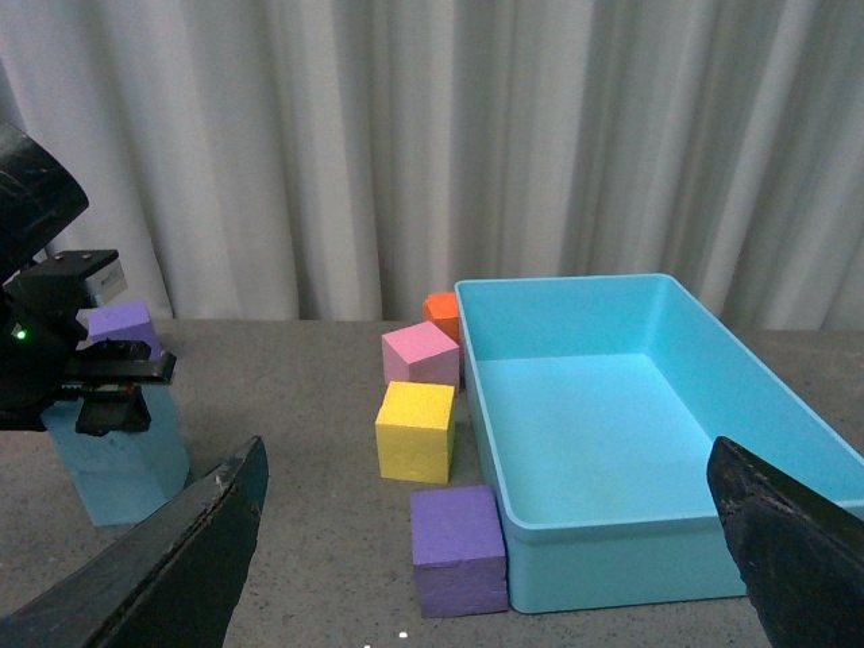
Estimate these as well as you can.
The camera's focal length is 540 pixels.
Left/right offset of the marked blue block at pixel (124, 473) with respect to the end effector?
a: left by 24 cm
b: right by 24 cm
a
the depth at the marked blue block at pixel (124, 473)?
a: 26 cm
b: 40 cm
b
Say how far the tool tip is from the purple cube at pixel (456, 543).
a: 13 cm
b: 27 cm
b
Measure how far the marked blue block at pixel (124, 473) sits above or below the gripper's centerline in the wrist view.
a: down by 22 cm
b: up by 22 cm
a
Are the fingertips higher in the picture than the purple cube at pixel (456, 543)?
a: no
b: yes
b
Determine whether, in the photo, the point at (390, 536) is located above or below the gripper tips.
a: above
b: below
b
